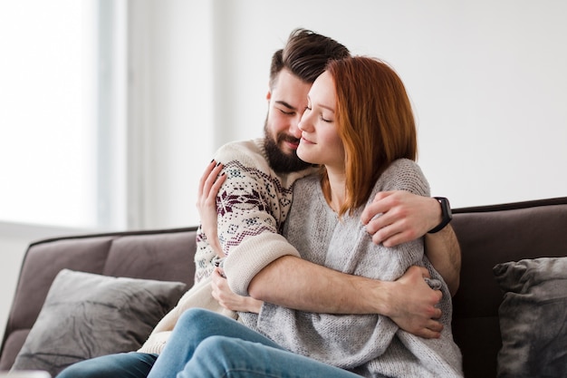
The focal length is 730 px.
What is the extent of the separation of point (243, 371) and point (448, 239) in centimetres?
64

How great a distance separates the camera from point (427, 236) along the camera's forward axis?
1.52 m

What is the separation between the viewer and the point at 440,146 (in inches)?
111

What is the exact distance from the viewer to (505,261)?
5.56 feet

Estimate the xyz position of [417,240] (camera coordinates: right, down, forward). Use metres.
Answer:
(0.27, 0.10, 1.48)

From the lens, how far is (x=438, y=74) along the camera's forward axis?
112 inches

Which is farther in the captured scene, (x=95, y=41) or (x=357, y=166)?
(x=95, y=41)

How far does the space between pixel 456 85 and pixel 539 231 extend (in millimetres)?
1230

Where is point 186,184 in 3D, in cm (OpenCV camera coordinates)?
(-49, -2, 368)

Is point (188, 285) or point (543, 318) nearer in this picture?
point (543, 318)

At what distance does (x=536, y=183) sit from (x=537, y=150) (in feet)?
0.39

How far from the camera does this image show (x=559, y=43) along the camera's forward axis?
255 centimetres

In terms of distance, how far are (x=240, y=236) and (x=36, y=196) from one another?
6.82ft

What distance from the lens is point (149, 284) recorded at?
212 centimetres

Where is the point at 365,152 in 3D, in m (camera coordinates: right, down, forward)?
(0.17, -0.08, 1.52)

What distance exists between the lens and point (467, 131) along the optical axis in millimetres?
2760

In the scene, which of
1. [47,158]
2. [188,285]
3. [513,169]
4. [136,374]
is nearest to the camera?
[136,374]

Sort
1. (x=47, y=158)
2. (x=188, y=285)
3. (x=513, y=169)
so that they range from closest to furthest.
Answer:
(x=188, y=285) → (x=513, y=169) → (x=47, y=158)

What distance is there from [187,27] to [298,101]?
204cm

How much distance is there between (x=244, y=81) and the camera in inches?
142

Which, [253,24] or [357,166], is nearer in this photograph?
[357,166]

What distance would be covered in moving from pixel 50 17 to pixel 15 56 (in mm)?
311

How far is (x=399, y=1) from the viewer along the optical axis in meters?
2.99
